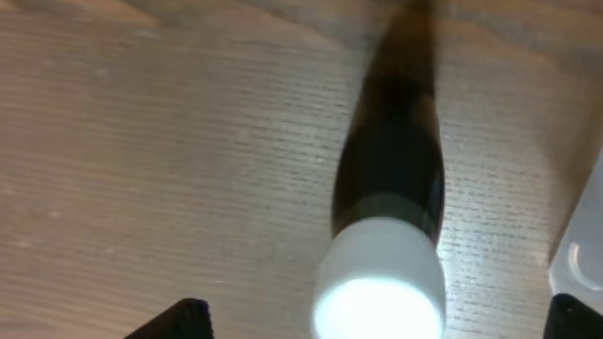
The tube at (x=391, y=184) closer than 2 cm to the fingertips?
no
